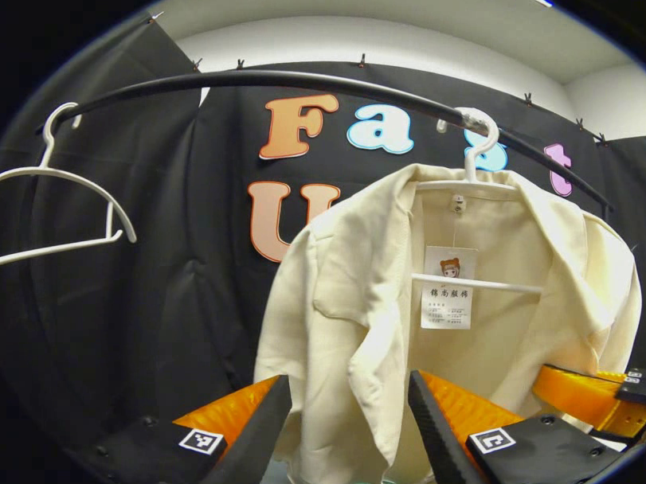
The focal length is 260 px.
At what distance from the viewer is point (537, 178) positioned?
67.4cm

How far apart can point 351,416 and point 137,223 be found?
2.613 ft

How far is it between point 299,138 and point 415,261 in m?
0.759

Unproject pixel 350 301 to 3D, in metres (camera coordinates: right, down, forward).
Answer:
(0.025, 0.061, 0.225)

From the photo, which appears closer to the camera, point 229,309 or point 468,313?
point 468,313

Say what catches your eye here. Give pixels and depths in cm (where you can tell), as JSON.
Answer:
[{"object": "black rail", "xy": [318, 82], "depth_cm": 17.8}, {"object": "empty white hanger", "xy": [52, 211]}, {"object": "cream shirt", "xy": [367, 292], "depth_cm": 21.2}]

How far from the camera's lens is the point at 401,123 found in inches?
30.09

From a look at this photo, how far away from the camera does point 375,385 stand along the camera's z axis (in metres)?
0.168

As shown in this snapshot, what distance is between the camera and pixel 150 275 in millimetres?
690

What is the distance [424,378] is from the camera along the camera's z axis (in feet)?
0.386

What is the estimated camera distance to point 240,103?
34.03 inches

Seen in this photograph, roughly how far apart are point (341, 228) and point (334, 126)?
0.709 metres

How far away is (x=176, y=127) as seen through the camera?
30.22 inches

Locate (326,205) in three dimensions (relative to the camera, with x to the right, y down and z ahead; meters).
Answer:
(0.011, -0.131, 0.800)

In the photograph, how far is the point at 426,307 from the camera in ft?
0.710

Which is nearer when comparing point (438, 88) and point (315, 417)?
point (315, 417)

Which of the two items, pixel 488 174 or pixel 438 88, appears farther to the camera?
pixel 438 88

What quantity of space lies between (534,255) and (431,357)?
158 mm
